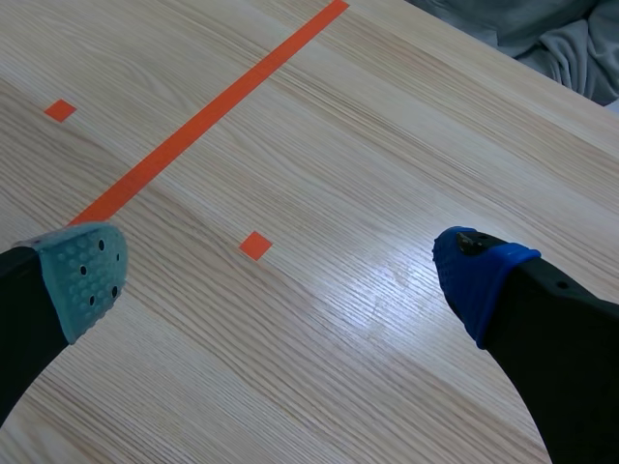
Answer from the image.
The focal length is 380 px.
For this image, is the camera closer to the spot at (434, 150) or not, when compared with the spot at (129, 304)?
no
i need the depth for the spot at (248, 32)
Give it in millimeters.
417
depth of the spot at (24, 233)
Give it in millimeters.
281
How far away from the viewer does the spot at (217, 426) sit? Give it in millimeters.
246
Estimate depth: the spot at (267, 430). Give it in millimeters.
250
How far away does the spot at (103, 152) sit from the point where this was shot? Give it in millimeters.
322
How much distance lies between the spot at (434, 150) and the spot at (129, 304), point to point? Give it in millimeters.
309
